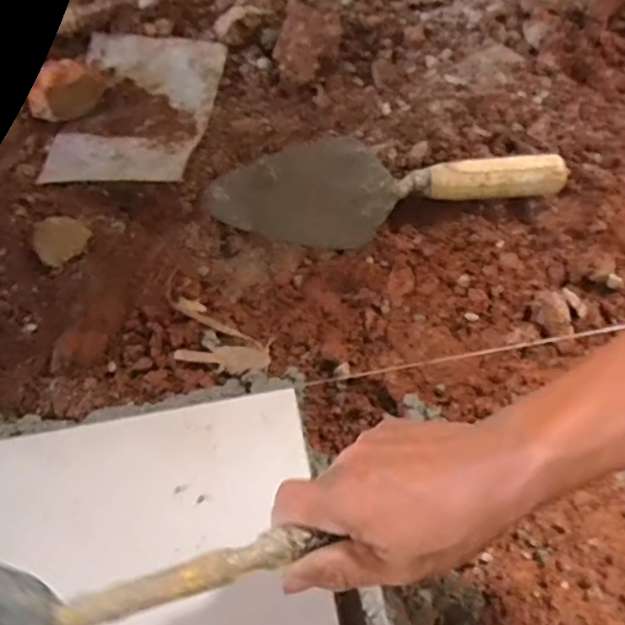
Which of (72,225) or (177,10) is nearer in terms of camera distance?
(72,225)

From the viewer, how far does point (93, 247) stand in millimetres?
526

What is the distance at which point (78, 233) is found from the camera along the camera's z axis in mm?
521

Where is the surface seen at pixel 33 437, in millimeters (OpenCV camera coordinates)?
(-191, 85, 436)

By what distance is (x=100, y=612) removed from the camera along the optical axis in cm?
27.1

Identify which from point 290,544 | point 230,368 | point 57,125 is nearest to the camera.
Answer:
point 290,544

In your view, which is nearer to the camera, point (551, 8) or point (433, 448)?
point (433, 448)

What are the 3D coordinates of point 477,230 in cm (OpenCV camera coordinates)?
(14.2, -7.0, 54.7)

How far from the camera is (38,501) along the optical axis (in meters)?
0.415

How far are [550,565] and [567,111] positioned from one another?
16.39 inches

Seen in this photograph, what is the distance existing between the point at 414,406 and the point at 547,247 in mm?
197

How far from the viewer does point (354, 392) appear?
0.485 metres

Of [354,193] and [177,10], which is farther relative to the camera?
[177,10]

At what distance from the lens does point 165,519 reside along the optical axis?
1.363 feet

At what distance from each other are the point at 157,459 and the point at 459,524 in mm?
221

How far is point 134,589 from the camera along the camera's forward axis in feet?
0.920

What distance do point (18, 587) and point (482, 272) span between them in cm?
40.5

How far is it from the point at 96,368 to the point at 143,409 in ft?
0.191

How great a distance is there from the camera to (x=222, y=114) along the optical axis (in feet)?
2.023

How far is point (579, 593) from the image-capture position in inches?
16.98

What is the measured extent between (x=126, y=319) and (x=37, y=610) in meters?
0.285

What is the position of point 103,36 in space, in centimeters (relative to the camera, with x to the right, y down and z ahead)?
(-21.2, -27.9, 64.5)

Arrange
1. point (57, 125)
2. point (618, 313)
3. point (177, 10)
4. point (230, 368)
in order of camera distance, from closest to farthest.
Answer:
point (230, 368), point (618, 313), point (57, 125), point (177, 10)
